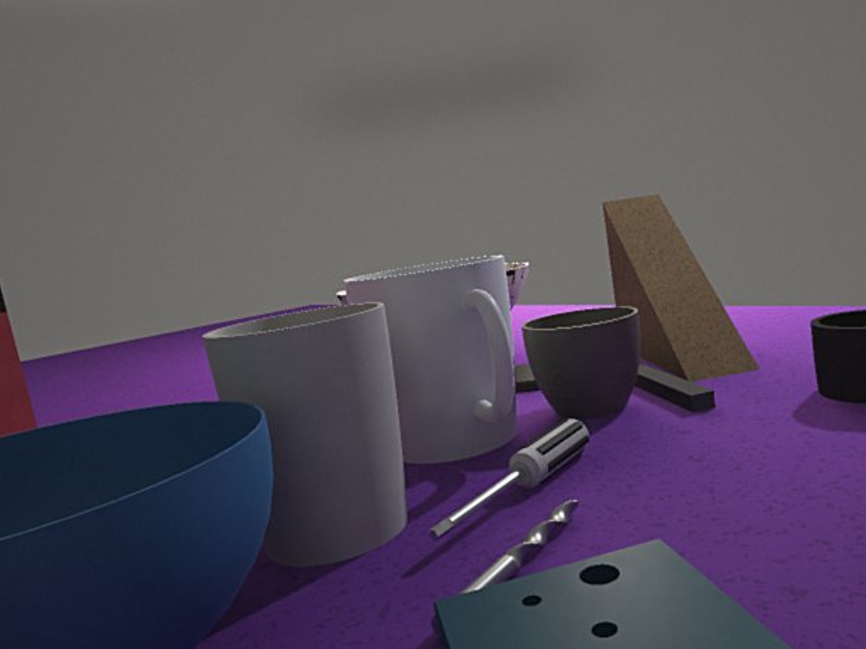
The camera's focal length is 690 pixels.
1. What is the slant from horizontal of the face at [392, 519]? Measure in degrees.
approx. 84°
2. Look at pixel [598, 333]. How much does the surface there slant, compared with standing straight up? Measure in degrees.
approx. 1°
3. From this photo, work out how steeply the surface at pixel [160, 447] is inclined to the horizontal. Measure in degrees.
approx. 84°
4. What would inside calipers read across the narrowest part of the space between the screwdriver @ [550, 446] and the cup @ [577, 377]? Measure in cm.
approx. 5 cm
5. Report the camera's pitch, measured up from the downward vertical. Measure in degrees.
approx. 83°
